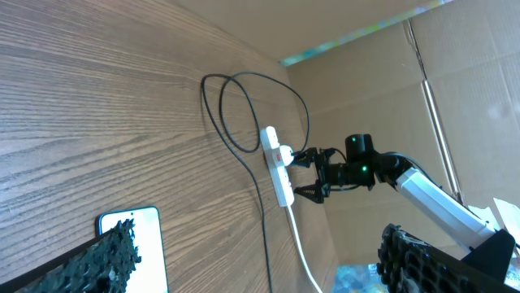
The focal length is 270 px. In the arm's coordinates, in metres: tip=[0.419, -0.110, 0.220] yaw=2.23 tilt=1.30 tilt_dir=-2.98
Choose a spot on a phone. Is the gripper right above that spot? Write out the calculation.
Phone: at (149, 279)
Spot straight below the gripper: left of the image
Gap right in the image ≈ 0.140 m
Gap up in the image ≈ 0.006 m
Image right, in the arm's axes = (cos(yaw), sin(yaw)) = (cos(2.23), sin(2.23)) = (-0.612, 0.790)
Image up, in the arm's axes = (-sin(yaw), cos(yaw)) = (-0.790, -0.612)
Move = gap right × image right + gap up × image up = 0.140 × (-0.612, 0.790) + 0.006 × (-0.790, -0.612) = (-0.090, 0.107) m
Goal = tip + move = (0.419, -0.110) + (-0.090, 0.107) = (0.329, -0.003) m
Length of the move = √((-0.090)² + 0.107²) = 0.140 m
Lined up (within 0.02 m)? 0.140 ≥ 0.02, so no
